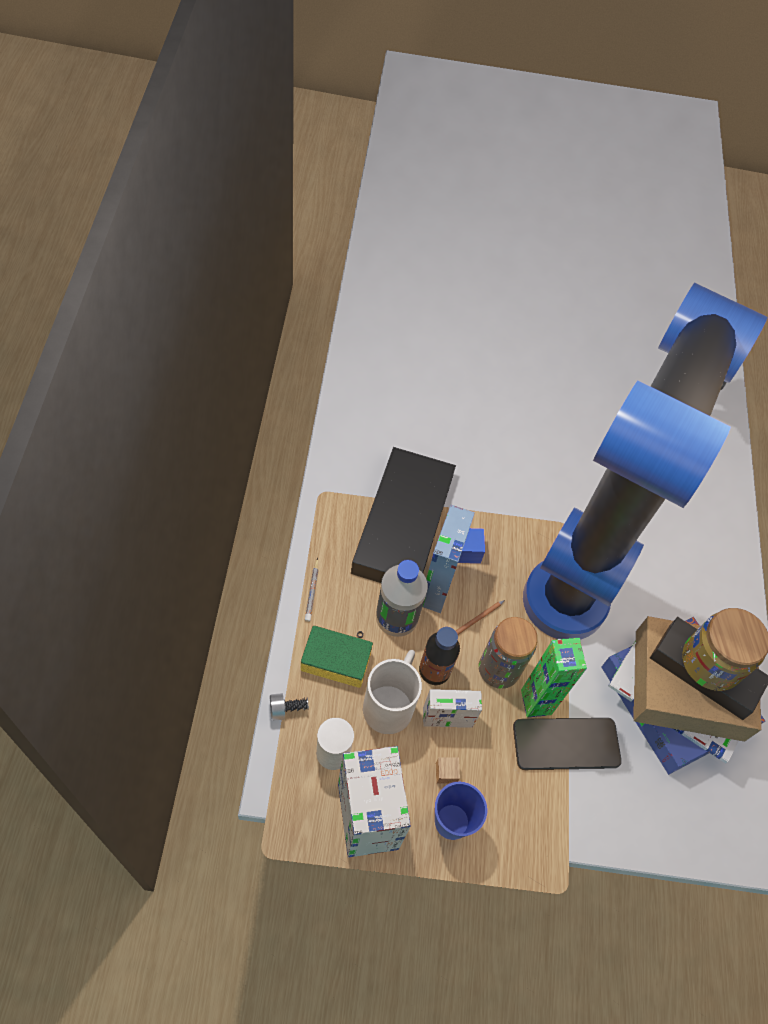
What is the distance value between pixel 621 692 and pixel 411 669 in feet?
1.05

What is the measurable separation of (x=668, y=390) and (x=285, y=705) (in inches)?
27.00

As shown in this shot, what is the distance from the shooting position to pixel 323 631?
140.3 centimetres

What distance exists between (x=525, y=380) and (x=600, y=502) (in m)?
0.60

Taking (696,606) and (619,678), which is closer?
(619,678)

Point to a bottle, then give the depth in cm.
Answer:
(401, 599), 134.7 cm

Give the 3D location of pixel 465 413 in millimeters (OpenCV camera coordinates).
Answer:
(145, -176, 1678)

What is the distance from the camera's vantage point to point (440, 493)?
153.8 cm

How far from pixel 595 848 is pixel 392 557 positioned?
1.685ft

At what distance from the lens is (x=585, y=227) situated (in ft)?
6.38

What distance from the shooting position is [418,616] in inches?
55.95

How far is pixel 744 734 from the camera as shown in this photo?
1332 millimetres

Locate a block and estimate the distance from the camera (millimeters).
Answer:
(473,547), 1493 millimeters

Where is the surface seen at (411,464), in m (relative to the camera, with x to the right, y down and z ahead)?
(0.046, -0.079, 1.561)

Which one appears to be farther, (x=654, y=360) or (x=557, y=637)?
(x=654, y=360)

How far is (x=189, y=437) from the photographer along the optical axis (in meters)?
1.68

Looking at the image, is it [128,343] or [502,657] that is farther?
[502,657]

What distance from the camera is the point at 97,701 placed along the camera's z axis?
51.87 inches

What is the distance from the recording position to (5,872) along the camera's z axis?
199.8 cm
